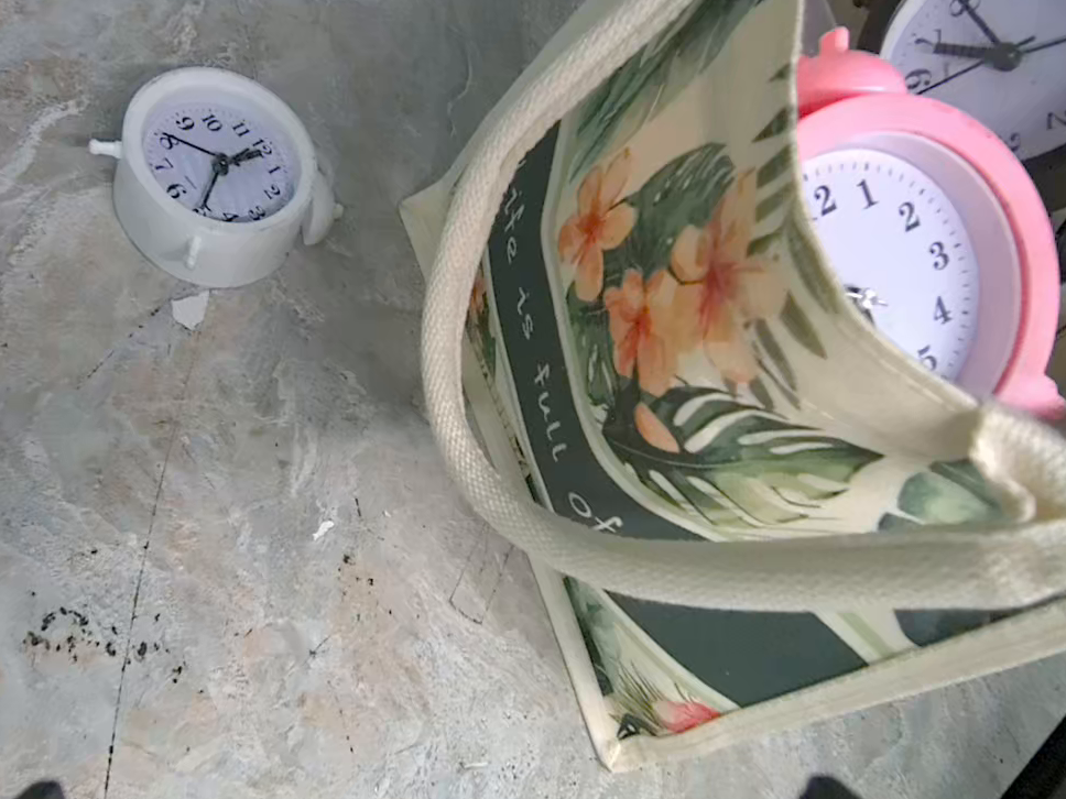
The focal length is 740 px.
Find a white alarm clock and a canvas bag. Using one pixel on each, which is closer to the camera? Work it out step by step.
White alarm clock: pixel (223, 189), depth ≈ 33.1 cm
Canvas bag: pixel (811, 538), depth ≈ 18.3 cm
Depths: 18.3 < 33.1
Closer to the camera: canvas bag
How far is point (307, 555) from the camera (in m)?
0.32
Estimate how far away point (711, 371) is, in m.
0.19
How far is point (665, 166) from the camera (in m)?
0.20
